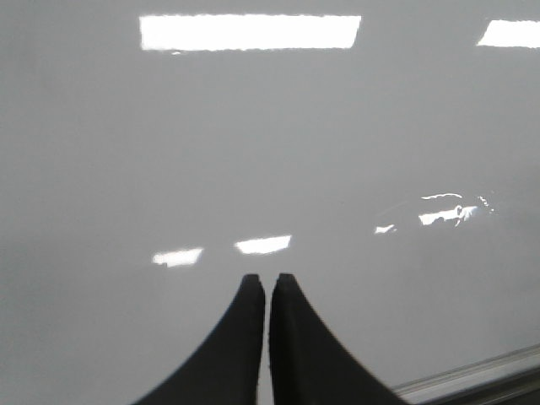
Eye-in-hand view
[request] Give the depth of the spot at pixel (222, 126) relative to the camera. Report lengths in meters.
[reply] Approx. 0.330 meters.
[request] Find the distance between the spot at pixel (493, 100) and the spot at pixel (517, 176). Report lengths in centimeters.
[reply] Approx. 8.1 centimeters.
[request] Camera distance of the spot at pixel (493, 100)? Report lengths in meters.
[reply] Approx. 0.428 meters.
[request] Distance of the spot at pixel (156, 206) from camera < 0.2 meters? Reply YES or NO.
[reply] NO.
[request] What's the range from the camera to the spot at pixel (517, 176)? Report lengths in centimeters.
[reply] Approx. 42.5 centimeters.
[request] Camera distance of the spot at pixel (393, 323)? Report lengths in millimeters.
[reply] Approx. 353 millimeters.
